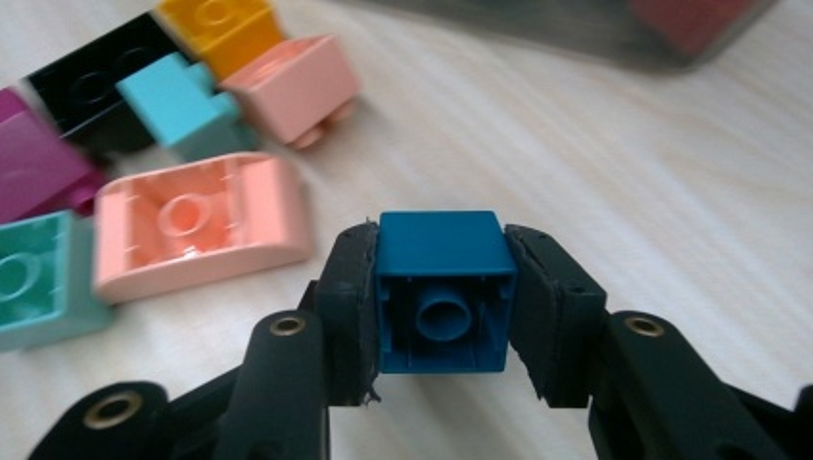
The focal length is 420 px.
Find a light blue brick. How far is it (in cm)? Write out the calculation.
Location: (179, 100)
Edges: (152, 63), (219, 152)
Apparent size = √((219 − 152)² + (152 − 63)²) = 111 px
True size ≈ 3.4 cm
Distance = focal length × true size ÷ apparent size = 420 × 3.4 ÷ 111 = 12.9 cm
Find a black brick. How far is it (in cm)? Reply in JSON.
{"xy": [85, 91], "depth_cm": 14.2}
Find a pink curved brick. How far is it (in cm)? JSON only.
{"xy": [196, 225], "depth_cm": 12.7}
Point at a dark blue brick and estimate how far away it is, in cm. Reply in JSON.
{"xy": [441, 288], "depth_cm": 8.8}
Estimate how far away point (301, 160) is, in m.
0.153
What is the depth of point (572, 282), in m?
0.073
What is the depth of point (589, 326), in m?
0.071
